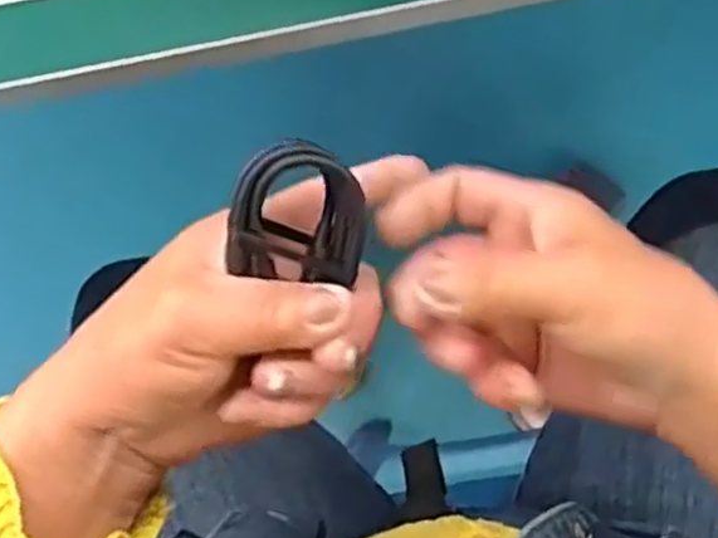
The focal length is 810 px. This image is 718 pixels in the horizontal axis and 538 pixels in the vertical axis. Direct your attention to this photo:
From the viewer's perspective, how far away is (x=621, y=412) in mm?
262

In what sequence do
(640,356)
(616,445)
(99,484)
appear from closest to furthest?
(640,356), (99,484), (616,445)

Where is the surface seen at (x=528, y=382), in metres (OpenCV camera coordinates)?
(0.055, 0.036, 0.258)

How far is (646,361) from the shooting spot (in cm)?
23.9

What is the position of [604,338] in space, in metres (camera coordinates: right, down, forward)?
(0.074, 0.021, 0.236)

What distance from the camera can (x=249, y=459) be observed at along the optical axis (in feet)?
1.673

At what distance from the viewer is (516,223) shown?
0.270m

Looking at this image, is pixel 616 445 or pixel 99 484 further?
pixel 616 445

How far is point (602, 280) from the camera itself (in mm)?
236

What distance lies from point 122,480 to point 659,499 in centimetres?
27.6

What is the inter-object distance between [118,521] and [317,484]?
0.759 feet

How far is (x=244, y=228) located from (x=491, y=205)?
0.272 feet

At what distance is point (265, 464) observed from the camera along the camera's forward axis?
0.510 metres

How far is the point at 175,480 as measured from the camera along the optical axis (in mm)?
507

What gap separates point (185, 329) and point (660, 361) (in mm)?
142

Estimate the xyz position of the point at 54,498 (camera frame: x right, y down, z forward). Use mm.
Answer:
(-89, 69, 281)

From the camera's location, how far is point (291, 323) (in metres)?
0.256

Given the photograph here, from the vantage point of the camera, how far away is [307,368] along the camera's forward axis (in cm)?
26.7

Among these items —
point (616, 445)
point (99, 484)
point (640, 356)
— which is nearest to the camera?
point (640, 356)

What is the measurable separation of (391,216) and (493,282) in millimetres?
54
